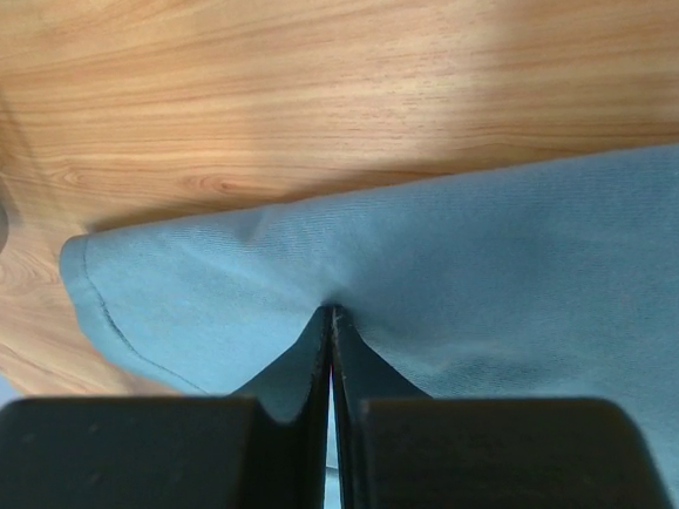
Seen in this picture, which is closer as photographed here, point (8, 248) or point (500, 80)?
point (500, 80)

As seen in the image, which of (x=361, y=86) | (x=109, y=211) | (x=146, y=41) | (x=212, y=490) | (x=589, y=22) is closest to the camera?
(x=212, y=490)

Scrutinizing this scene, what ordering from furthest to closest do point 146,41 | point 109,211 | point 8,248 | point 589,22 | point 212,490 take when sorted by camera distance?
point 8,248 → point 109,211 → point 146,41 → point 589,22 → point 212,490

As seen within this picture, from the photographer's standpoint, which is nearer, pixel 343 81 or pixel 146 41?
pixel 343 81

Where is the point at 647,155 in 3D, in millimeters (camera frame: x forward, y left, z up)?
(79, -54, 17)

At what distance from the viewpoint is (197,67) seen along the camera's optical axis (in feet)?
0.401

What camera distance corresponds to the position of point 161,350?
8.14 inches

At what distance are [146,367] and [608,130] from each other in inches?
8.45

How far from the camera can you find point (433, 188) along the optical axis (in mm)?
104

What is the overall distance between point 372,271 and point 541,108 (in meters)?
0.059

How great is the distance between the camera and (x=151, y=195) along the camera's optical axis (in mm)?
166

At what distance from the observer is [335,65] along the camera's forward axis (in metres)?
0.102

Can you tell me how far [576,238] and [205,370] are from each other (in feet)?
0.539

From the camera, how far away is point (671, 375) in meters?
0.101

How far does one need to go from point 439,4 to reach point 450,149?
0.095 feet

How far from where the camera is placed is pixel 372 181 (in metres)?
0.115

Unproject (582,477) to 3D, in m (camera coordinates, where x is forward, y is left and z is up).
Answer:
(0.031, -0.017, -0.016)

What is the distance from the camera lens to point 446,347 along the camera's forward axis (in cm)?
12.9

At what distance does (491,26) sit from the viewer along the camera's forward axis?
0.083m

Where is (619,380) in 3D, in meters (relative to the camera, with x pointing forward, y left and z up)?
(0.108, -0.067, -0.030)

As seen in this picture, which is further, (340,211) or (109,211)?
(109,211)

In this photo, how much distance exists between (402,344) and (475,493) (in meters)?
0.107

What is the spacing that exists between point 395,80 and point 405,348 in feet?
0.254
